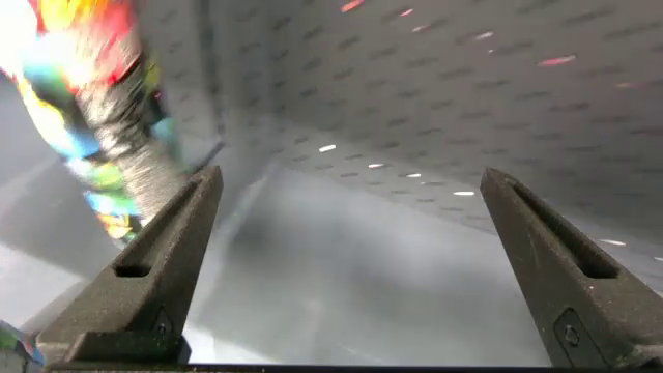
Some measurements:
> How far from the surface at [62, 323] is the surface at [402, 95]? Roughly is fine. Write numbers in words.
twenty-two centimetres
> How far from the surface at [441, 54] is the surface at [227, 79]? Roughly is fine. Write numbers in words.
seventeen centimetres
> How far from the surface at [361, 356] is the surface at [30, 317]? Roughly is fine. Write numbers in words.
twenty-three centimetres
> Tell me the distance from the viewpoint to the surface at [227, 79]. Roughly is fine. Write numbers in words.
twenty-eight centimetres
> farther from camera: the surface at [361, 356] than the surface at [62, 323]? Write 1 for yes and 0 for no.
1
